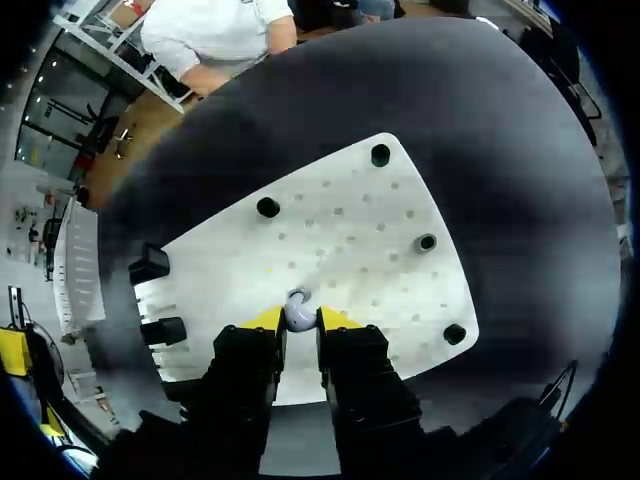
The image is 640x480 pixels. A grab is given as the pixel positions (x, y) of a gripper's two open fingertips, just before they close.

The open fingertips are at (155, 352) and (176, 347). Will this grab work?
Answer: No

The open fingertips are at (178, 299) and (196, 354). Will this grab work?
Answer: Yes

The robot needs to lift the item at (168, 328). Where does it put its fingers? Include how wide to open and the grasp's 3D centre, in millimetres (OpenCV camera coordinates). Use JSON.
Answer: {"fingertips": [[171, 300], [198, 352]], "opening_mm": 49, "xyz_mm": [-103, 77, 140]}

